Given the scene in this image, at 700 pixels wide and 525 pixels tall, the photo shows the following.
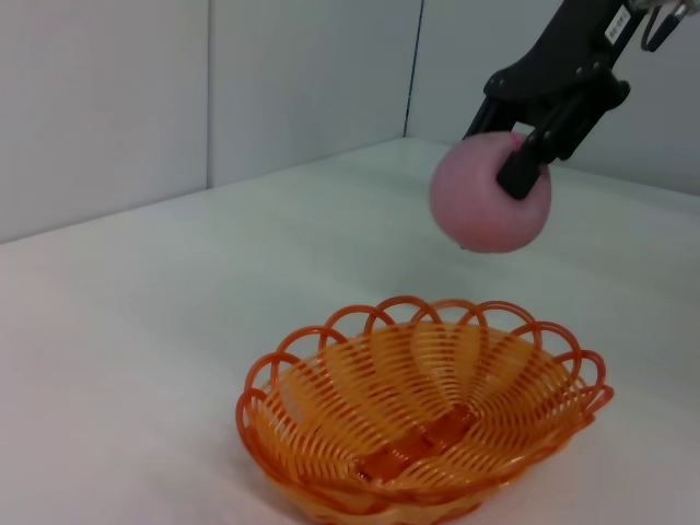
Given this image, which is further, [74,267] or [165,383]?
[74,267]

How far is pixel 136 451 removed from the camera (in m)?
0.275

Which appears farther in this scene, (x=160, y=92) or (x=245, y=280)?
(x=160, y=92)

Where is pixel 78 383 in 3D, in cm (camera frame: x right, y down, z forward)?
(-12.4, 5.5, 31.5)

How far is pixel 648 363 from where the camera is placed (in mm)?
377

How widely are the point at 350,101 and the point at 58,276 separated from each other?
0.419 meters

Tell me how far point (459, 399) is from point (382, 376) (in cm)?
3.9

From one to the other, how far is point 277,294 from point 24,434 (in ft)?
0.568

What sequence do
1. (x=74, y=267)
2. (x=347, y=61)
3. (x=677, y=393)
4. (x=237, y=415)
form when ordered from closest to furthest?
(x=237, y=415)
(x=677, y=393)
(x=74, y=267)
(x=347, y=61)

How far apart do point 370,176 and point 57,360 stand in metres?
0.418

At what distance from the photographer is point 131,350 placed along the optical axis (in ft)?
1.133

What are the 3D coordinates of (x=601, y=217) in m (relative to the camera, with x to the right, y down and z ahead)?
(0.241, -0.046, 0.626)

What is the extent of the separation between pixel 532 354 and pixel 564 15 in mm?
178

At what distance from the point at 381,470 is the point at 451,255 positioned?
0.260 m

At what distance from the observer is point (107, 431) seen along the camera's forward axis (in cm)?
28.5

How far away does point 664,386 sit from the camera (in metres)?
0.356

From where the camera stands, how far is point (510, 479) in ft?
0.762

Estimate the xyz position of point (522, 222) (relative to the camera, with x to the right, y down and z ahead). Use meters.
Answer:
(0.095, -0.023, 0.353)

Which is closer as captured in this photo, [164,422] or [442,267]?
[164,422]

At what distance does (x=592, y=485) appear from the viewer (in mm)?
280

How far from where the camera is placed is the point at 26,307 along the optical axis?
0.376 meters

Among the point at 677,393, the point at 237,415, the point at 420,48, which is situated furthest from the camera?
the point at 420,48

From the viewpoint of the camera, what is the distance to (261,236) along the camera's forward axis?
50.8 centimetres
